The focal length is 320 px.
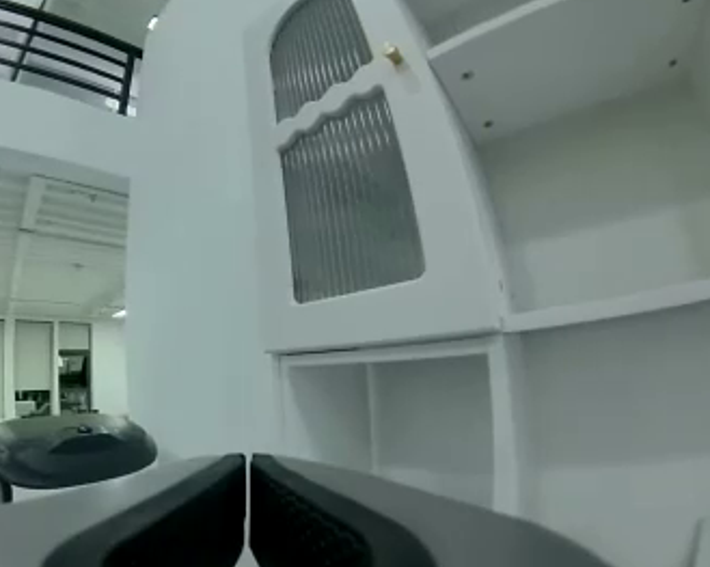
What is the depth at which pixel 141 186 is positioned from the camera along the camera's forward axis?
1.461 m

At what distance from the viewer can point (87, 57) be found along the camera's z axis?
5.065 ft

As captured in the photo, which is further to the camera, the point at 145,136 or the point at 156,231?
the point at 145,136

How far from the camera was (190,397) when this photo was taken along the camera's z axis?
979mm

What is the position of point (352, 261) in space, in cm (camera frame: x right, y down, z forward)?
(-0.2, -2.5, 38.7)

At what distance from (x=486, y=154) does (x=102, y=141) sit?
6.366ft

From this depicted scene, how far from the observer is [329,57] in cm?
43.3

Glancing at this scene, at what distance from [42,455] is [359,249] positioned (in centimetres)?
86.4

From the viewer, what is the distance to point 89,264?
277.4 centimetres

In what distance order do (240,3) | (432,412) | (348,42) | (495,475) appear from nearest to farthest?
(495,475), (348,42), (432,412), (240,3)

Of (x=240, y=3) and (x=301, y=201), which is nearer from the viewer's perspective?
(x=301, y=201)

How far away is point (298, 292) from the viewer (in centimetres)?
42.6

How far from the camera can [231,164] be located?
99.1 centimetres

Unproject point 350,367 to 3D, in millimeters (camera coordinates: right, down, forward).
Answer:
(-4, 146, 566)

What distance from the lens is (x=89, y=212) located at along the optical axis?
1.940 m

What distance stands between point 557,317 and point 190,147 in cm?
136.3

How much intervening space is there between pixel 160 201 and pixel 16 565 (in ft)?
5.125

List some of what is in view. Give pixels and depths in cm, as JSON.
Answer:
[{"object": "door", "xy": [342, 175], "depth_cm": 40.8}]
